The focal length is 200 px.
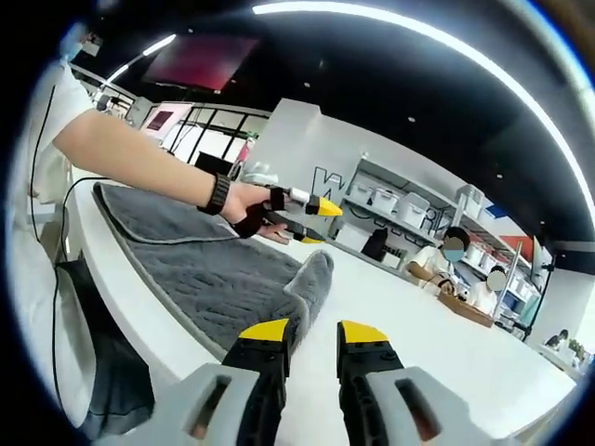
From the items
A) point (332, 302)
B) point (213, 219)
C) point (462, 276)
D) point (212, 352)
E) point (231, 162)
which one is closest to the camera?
point (212, 352)

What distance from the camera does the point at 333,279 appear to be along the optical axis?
44.8 centimetres

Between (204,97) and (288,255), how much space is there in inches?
208.27

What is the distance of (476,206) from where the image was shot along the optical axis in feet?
6.436

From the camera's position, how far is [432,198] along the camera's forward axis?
2.250m

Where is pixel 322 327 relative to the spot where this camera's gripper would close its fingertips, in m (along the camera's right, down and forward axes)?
(0.004, 0.057, 0.085)

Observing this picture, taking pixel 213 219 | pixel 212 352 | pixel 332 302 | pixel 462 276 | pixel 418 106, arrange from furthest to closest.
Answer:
pixel 462 276 > pixel 418 106 > pixel 213 219 > pixel 332 302 > pixel 212 352

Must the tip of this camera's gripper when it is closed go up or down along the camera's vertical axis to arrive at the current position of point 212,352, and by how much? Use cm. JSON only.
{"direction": "down", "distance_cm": 2.9}

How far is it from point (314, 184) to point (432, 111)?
2.053m

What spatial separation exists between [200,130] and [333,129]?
337.4 cm

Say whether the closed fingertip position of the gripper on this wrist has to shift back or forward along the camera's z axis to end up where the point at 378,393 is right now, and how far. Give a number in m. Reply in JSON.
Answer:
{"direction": "back", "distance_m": 0.080}

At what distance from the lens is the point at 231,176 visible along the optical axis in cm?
278.7

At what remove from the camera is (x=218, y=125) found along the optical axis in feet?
12.403

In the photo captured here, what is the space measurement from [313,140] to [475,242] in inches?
124.86

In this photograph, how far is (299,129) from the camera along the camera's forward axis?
2.797 meters

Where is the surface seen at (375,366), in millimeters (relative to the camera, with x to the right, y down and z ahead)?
(26, 54, 62)

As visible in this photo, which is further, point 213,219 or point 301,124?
point 301,124

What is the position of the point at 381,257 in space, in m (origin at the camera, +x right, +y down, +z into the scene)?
(0.965, 0.335, 2.465)

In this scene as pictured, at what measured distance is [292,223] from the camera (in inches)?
14.56

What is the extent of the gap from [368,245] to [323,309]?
7.755 feet

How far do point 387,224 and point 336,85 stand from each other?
2165mm

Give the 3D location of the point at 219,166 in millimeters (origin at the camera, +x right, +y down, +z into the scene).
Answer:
(-1740, -1290, 3404)

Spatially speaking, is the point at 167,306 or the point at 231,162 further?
the point at 231,162

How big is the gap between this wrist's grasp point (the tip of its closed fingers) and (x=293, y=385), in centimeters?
6.1

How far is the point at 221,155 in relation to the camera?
3.740m

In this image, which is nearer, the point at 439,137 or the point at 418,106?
the point at 418,106

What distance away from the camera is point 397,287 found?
2.374 feet
